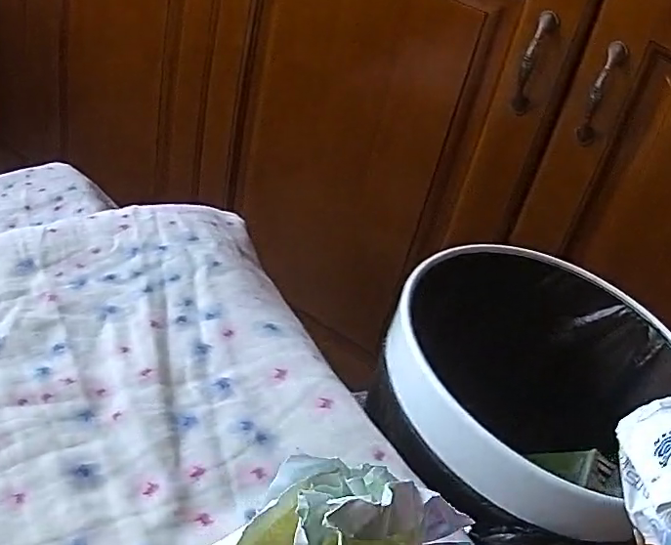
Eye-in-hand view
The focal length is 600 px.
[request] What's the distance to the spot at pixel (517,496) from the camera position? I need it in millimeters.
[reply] 231 millimeters
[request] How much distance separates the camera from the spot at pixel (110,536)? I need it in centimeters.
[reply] 19.4 centimeters
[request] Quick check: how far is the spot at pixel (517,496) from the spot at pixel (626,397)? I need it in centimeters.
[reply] 17.7 centimeters
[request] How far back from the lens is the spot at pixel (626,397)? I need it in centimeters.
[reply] 36.2 centimeters
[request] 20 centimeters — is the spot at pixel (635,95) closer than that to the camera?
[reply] no
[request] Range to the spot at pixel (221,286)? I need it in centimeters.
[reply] 32.3 centimeters
